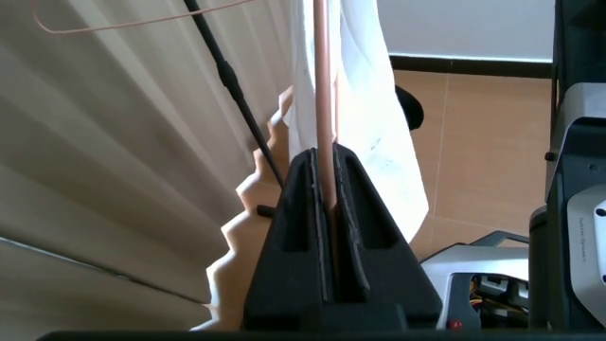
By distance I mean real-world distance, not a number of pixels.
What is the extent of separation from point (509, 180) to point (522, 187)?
4.9cm

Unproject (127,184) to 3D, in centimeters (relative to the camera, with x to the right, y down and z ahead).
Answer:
(-43.1, 3.5, 77.4)

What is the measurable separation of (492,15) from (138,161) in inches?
59.82

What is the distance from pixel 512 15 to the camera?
1.314 metres

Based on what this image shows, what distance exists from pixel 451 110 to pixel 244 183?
3.479 ft

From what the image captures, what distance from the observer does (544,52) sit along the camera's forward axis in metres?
1.406

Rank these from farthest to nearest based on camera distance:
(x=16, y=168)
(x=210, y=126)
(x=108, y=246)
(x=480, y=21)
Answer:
(x=480, y=21)
(x=210, y=126)
(x=108, y=246)
(x=16, y=168)

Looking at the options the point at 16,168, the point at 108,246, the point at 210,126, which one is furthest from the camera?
the point at 210,126

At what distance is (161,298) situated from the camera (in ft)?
3.007

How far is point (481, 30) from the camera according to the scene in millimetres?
1409

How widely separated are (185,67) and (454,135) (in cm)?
118.0

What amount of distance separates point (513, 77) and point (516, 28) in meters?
0.254

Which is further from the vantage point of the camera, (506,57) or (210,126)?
(506,57)

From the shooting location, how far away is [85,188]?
69.5 cm

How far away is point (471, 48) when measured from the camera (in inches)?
58.83

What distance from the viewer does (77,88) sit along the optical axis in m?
0.648

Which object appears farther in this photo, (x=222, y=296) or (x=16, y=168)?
(x=222, y=296)

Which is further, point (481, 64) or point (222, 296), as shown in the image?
point (481, 64)

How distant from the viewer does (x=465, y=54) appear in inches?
60.37

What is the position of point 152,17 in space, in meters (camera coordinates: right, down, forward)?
(-0.370, -0.386, 0.779)

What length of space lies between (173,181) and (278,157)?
2.070ft

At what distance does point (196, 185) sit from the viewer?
1078mm

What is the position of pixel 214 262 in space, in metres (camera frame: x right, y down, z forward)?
(-0.354, 0.386, 1.288)
